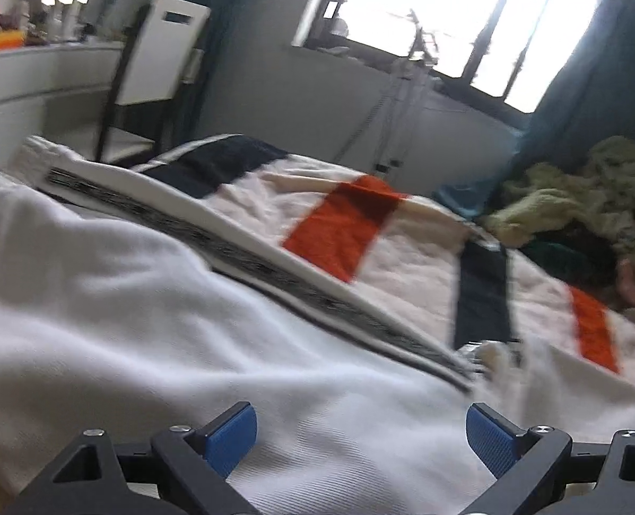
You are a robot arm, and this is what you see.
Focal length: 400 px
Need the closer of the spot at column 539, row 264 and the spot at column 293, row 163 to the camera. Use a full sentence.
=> From the camera's viewpoint, the closer of the spot at column 539, row 264 and the spot at column 293, row 163 is the spot at column 293, row 163.
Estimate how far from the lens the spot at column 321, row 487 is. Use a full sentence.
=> Along the camera's viewing axis, the spot at column 321, row 487 is 15.6 centimeters out.
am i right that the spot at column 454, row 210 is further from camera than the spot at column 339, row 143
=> No.
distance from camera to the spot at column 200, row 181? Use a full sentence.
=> The camera sees the spot at column 200, row 181 at a depth of 46.9 centimeters.
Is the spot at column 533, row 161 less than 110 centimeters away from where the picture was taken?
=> No.
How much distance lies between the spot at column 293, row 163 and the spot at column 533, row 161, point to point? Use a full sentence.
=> A string stretched from the spot at column 293, row 163 to the spot at column 533, row 161 would measure 125.2 centimeters.
